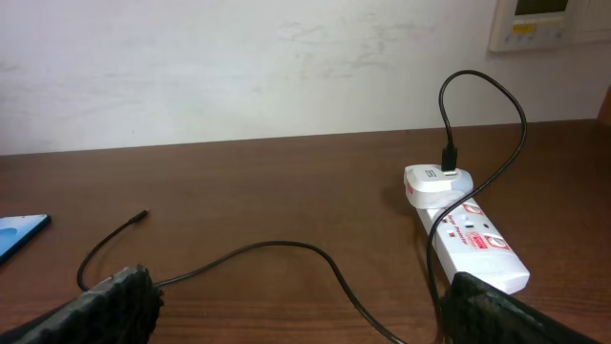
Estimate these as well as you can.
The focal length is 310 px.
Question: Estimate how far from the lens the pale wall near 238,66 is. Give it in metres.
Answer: 0.570 m.

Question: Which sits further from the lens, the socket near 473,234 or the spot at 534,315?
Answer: The socket near 473,234.

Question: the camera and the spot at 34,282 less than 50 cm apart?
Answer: Yes.

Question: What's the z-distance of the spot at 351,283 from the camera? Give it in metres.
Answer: 0.304 m.

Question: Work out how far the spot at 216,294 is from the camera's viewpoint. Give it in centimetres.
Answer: 30.2 cm.

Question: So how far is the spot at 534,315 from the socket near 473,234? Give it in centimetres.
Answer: 27.8 cm.

